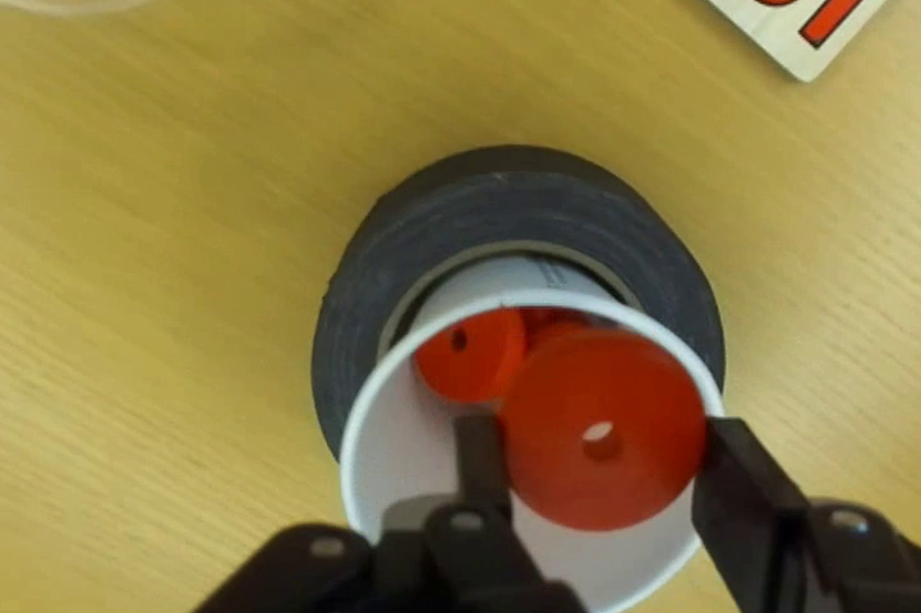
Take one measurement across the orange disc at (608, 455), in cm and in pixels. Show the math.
Real size ≈ 3.7 cm
Edges: (589, 328), (620, 527)
Apparent size = √((620 - 589)² + (527 - 328)²) = 201 px
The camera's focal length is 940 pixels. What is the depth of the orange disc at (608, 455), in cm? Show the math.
Distance = focal length · real size / apparent size = 940 · 3.7 / 201 = 17.3 cm
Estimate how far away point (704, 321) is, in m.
0.264
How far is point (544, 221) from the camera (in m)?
0.256
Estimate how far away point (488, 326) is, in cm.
27.0
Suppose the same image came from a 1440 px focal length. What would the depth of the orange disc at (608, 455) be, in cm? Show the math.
Distance = focal length · real size / apparent size = 1440 · 3.7 / 201 = 26.5 cm
